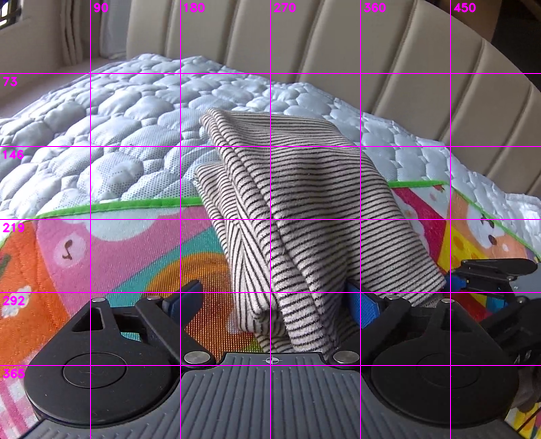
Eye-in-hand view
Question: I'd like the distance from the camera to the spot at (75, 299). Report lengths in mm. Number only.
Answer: 133

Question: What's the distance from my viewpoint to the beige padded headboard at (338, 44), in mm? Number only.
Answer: 433

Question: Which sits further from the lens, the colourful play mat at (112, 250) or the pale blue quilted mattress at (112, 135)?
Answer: pale blue quilted mattress

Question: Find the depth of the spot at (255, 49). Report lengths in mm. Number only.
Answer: 487

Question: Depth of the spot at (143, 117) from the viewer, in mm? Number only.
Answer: 304

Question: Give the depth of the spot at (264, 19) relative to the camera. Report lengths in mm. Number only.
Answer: 433

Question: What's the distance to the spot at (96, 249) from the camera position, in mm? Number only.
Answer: 162

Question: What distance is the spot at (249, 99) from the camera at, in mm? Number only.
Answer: 410

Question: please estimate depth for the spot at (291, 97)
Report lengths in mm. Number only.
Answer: 443

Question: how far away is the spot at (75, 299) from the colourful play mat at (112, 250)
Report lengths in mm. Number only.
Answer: 49

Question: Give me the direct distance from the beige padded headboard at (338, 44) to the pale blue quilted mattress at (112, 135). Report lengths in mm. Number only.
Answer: 474

